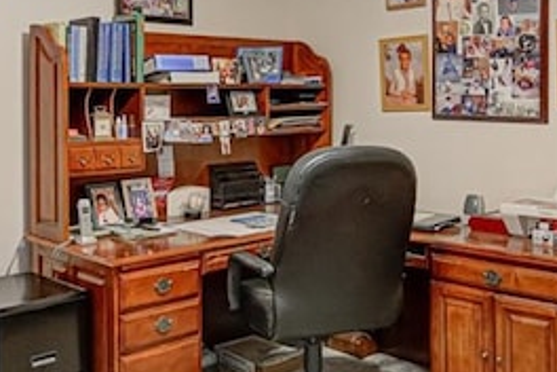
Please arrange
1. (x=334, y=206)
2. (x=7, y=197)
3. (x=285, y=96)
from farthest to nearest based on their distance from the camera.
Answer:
(x=285, y=96) → (x=7, y=197) → (x=334, y=206)

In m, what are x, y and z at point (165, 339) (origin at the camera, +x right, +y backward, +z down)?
(-0.44, -3.00, 0.59)

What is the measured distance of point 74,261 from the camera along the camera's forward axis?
3.02 m

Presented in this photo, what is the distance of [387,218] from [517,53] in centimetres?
113

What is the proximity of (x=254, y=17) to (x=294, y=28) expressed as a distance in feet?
0.92

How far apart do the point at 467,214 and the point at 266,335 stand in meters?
1.15

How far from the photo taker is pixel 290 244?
110 inches

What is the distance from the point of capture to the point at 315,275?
9.47ft

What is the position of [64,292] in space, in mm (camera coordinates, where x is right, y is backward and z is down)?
(-818, -2935, 404)

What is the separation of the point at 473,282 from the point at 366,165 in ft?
2.30

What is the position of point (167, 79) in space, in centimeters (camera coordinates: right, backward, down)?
(-51, -351, -50)

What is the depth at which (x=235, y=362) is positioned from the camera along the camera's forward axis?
12.4 ft

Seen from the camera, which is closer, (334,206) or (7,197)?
(334,206)

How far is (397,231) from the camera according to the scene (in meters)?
2.97

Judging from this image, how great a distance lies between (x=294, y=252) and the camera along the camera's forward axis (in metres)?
2.82

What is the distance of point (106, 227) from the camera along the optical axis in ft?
11.1

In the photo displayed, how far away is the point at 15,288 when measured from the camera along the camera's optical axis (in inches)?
118

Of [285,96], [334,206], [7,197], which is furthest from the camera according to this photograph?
[285,96]

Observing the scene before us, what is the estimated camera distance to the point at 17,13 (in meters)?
3.32

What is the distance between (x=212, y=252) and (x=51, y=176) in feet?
2.47

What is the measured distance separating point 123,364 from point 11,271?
828mm

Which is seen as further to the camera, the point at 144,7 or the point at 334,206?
the point at 144,7
